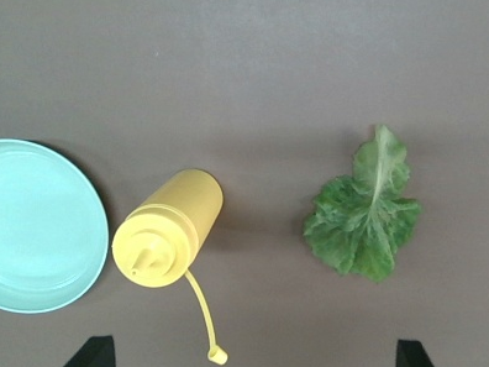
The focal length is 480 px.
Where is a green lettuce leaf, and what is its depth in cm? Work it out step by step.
Location: (361, 220)
Opposite edges: (331, 266), (404, 163)
Size in pixels = √((404 - 331)² + (266 - 163)²) = 126 px
Real size ≈ 14.0 cm
Distance from the camera = focal length · real size / size in pixels = 480 · 14.0 / 126 = 53.3 cm
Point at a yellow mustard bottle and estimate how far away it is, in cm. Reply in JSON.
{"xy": [158, 241], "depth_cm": 36.0}
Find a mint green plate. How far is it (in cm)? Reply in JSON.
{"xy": [15, 218], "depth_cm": 53.5}
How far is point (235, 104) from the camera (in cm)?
50.9
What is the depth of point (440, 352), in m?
0.57
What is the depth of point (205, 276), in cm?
55.3
